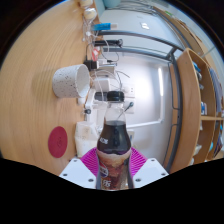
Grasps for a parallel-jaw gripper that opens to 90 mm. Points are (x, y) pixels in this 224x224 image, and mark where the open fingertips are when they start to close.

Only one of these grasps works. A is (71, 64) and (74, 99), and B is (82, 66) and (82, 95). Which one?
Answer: A

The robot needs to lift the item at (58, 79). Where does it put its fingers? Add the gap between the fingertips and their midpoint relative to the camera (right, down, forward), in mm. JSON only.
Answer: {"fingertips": [[73, 64], [73, 99]], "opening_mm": 90, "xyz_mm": [-96, -72, 190]}

